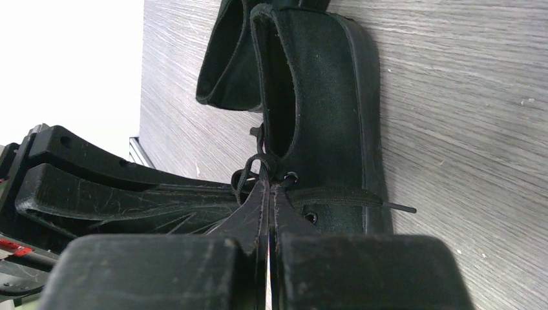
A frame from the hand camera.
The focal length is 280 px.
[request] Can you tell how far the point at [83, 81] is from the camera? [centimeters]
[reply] 61.3 cm
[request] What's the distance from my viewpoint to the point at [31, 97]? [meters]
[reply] 0.573 m
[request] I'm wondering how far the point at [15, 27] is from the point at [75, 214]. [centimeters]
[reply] 60.4 cm
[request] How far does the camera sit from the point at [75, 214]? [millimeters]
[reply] 130 mm
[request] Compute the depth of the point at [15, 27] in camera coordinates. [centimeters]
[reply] 51.2 cm
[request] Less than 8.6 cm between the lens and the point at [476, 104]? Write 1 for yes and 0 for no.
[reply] 0
